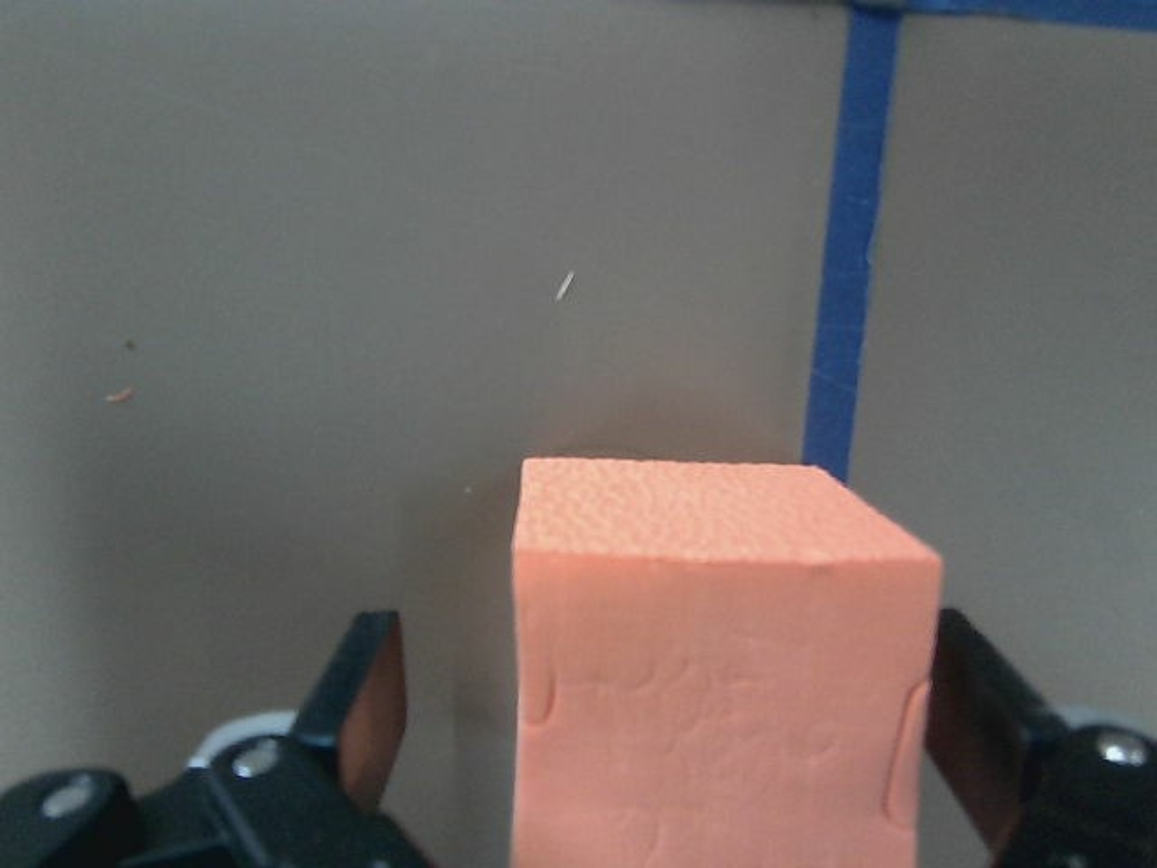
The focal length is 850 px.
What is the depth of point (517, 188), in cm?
16.0
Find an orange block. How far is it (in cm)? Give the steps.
Pixel: (729, 619)
Edge pixels: (519, 663), (927, 665)
Apparent size = sqrt((927 - 519)**2 + (665 - 663)**2) = 408 px
Real size ~ 5.5 cm
Depth = focal length * real size / apparent size = 850 * 5.5 / 408 = 11.5 cm
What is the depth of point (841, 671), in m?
0.114
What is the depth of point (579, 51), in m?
0.156
